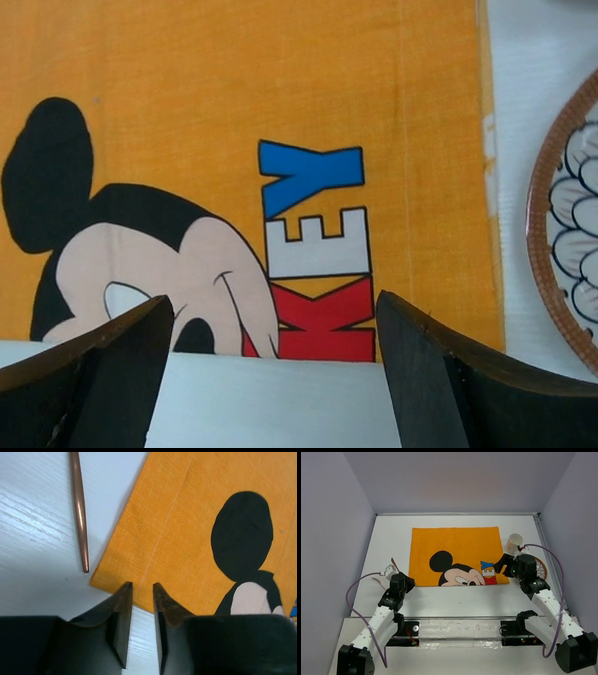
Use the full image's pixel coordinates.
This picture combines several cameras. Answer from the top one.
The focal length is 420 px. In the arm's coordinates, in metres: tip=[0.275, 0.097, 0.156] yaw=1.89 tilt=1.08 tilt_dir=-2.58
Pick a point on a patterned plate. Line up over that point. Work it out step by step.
Patterned plate: at (582, 215)
Spot straight below the gripper: (366, 307)
Gap right in the picture ≈ 0.115 m
Gap up in the picture ≈ 0.042 m
Picture right, in the arm's axes = (cos(yaw), sin(yaw)) = (cos(1.89), sin(1.89)) = (-0.314, 0.949)
Picture up, in the arm's axes = (-sin(yaw), cos(yaw)) = (-0.949, -0.314)
Move = gap right × picture right + gap up × picture up = 0.115 × (-0.314, 0.949) + 0.042 × (-0.949, -0.314) = (-0.076, 0.096) m
Target = tip + move = (0.275, 0.097) + (-0.076, 0.096) = (0.199, 0.193) m
Length of the move = √((-0.076)² + 0.096²) = 0.122 m
Lined up already (within 0.02 m)? 0.122 ≥ 0.02, so no
